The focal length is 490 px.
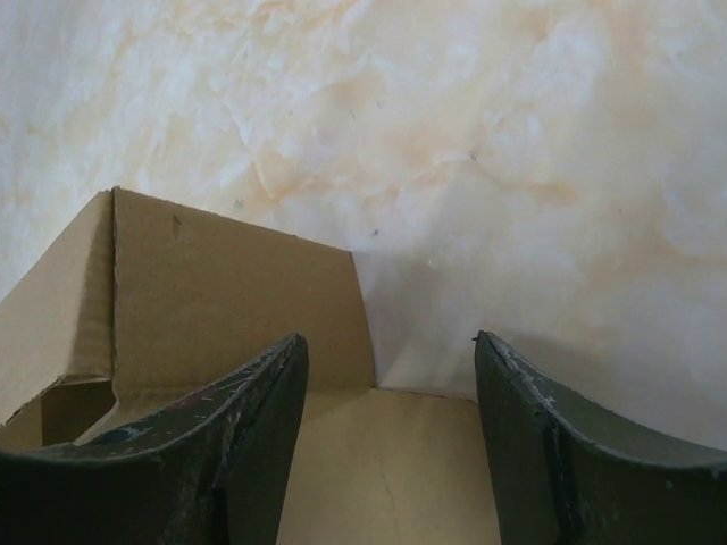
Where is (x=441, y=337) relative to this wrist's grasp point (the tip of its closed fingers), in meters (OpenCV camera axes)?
(0.018, 0.000, 0.015)

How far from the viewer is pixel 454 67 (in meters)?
0.172

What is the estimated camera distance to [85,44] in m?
0.384

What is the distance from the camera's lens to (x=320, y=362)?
161 millimetres

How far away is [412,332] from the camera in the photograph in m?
0.171

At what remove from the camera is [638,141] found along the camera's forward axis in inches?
5.15

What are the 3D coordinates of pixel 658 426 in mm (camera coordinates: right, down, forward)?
(76, 40, 120)

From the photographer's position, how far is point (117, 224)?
4.90 inches

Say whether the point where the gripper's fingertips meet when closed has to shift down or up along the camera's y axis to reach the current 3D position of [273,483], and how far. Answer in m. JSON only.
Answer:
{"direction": "down", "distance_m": 0.026}

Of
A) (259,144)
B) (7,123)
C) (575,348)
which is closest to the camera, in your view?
(575,348)

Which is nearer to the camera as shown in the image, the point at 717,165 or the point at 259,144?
the point at 717,165

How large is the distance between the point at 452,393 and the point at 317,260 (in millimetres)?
66

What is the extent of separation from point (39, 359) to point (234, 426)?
0.205ft

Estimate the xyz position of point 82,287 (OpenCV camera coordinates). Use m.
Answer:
(-0.063, 0.003, 0.115)

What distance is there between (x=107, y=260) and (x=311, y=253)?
69mm

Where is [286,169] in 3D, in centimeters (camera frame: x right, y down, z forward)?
(-3.4, -4.6, 22.3)

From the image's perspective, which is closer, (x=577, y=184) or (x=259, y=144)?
(x=577, y=184)

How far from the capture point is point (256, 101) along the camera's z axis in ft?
0.797

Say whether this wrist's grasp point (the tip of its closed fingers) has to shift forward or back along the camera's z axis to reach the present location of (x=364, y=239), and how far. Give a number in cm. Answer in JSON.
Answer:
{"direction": "forward", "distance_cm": 4.2}

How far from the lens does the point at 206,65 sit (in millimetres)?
275

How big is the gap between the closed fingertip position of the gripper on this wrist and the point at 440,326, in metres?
0.024

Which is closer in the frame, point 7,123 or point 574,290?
point 574,290

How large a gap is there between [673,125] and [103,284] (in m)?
0.150

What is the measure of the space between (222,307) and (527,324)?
8.9 cm

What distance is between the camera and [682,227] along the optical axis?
0.399 feet

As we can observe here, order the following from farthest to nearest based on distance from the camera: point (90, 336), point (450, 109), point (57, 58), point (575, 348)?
1. point (57, 58)
2. point (450, 109)
3. point (575, 348)
4. point (90, 336)

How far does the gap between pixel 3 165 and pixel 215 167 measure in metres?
0.329
